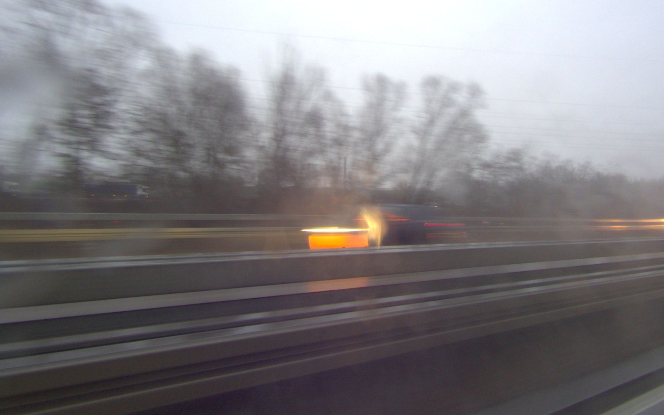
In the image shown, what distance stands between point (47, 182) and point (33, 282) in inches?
287

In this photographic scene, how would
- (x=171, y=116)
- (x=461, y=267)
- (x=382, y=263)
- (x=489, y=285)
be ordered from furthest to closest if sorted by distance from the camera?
(x=171, y=116) > (x=489, y=285) > (x=461, y=267) > (x=382, y=263)

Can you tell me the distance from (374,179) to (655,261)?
2023cm

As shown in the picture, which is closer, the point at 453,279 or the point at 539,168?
the point at 453,279

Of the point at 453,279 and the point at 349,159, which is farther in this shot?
the point at 349,159

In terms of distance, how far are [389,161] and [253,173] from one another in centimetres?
1405

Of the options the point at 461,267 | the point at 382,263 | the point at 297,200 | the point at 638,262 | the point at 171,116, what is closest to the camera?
the point at 382,263

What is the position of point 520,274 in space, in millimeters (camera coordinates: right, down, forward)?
(2455, 841, 4984)

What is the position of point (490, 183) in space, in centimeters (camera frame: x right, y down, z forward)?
(1036, -152, 2503)

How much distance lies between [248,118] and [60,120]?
39.5ft

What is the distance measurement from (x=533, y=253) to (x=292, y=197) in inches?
574

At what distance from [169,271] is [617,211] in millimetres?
36328

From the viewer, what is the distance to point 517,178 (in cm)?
2654

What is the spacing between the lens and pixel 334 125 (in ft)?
108

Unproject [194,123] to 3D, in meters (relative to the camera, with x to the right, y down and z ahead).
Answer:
(-6.15, -3.65, 17.35)

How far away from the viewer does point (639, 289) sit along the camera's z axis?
15.9 feet

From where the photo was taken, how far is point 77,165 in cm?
2383

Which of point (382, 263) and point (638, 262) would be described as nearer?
point (382, 263)

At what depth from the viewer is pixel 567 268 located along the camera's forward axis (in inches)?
189

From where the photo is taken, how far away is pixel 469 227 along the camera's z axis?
60.7ft

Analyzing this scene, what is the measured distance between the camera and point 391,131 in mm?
33218

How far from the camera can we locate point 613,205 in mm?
32460

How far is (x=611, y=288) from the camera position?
459cm
